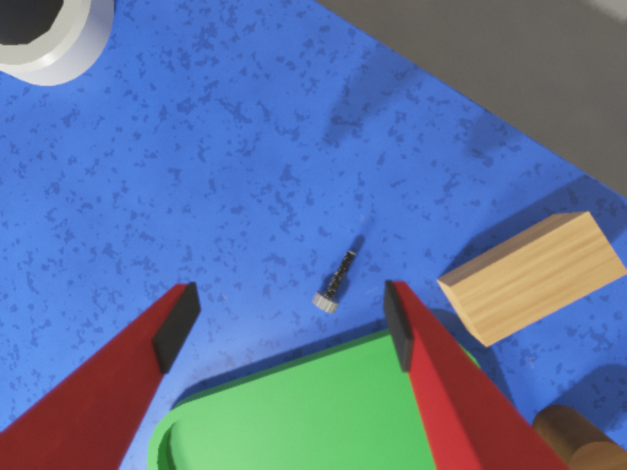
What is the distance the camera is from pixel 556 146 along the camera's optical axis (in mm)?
601

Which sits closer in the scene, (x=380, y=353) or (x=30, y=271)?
(x=380, y=353)

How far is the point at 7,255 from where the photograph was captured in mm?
212

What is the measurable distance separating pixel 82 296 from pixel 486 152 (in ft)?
0.837

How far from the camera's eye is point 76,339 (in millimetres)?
206

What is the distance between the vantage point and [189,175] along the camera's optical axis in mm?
195

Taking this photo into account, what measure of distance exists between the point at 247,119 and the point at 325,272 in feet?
0.329

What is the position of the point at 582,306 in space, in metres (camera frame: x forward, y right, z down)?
(0.169, 0.140, 0.037)

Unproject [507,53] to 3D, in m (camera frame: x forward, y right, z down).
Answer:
(0.478, 0.286, -0.268)

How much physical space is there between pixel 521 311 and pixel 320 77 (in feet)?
0.521

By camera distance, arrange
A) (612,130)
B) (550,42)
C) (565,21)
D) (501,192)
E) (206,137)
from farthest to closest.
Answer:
(612,130), (550,42), (565,21), (206,137), (501,192)

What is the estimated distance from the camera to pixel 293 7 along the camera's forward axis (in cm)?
18.6

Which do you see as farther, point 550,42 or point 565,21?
point 550,42

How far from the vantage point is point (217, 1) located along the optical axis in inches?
7.55

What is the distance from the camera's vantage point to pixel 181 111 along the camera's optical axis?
0.195m

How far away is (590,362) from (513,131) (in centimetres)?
12.8

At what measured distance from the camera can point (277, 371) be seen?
0.590ft
